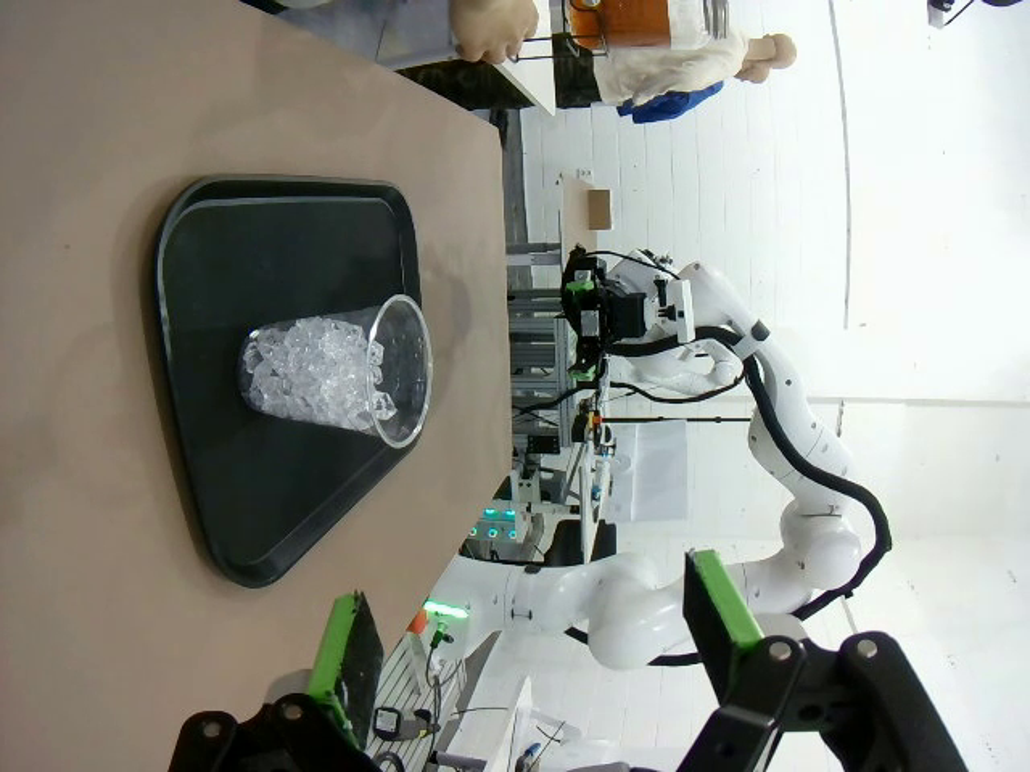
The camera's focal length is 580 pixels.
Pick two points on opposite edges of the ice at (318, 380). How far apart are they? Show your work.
Physical span: about 6.4 cm
Opposite edges: (312, 420), (330, 317)
Span in pixels = sqrt((330 - 312)^2 + (420 - 317)^2) = 105 px
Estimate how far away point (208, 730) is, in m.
0.084
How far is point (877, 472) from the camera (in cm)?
348.6
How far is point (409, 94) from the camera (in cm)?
53.1
